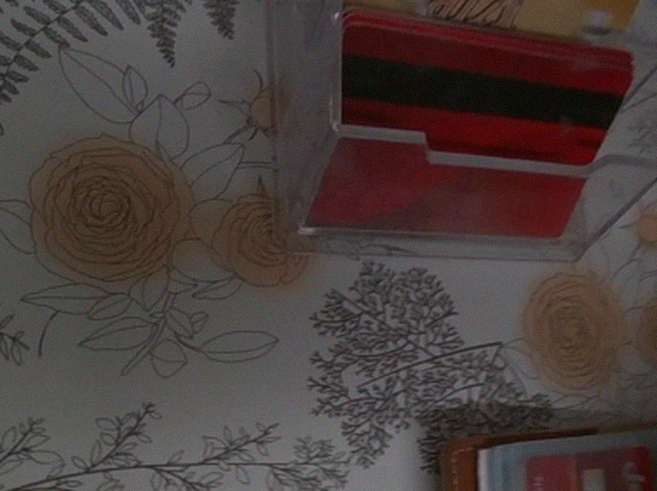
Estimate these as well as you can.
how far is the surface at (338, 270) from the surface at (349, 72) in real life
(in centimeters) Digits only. 5.8
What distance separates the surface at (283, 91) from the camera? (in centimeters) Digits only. 19.9
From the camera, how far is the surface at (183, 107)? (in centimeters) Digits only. 19.4
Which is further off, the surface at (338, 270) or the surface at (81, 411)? surface at (338, 270)
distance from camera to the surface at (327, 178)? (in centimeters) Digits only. 17.0
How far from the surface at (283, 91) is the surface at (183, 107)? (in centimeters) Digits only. 2.8
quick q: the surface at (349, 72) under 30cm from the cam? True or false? true
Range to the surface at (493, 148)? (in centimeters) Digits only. 18.7
